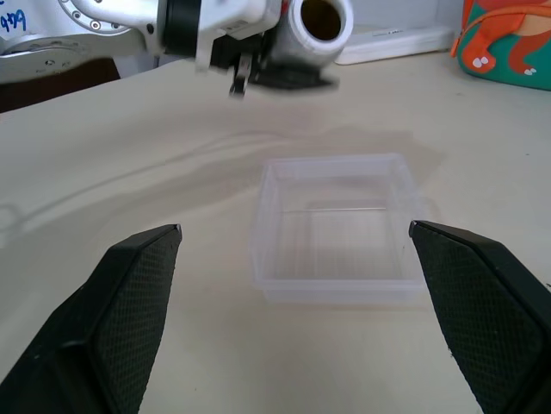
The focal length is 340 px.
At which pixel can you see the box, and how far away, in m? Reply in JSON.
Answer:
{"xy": [339, 228], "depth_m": 0.267}

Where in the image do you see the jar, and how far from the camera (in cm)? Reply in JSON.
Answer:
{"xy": [317, 21], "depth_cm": 22.8}

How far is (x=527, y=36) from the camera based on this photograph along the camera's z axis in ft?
1.324

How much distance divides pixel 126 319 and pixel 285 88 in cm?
24.1

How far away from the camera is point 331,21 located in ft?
0.741

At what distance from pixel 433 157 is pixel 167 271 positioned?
310mm

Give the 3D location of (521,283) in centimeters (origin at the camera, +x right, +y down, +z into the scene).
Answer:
(4.8, 1.5, 6.4)

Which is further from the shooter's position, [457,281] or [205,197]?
[205,197]

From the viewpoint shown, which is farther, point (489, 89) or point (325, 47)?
point (489, 89)

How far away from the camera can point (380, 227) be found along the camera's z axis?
263 millimetres

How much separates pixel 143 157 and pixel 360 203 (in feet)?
0.858

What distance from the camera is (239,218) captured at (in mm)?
293

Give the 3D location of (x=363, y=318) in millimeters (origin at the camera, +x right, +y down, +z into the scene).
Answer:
(55, 67, 201)

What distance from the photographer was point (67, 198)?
35.3 centimetres

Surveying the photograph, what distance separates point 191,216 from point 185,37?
14.5 cm

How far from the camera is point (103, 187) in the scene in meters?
0.361

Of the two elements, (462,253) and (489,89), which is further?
(489,89)

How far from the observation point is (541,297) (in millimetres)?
61

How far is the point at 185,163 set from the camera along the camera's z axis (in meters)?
0.380
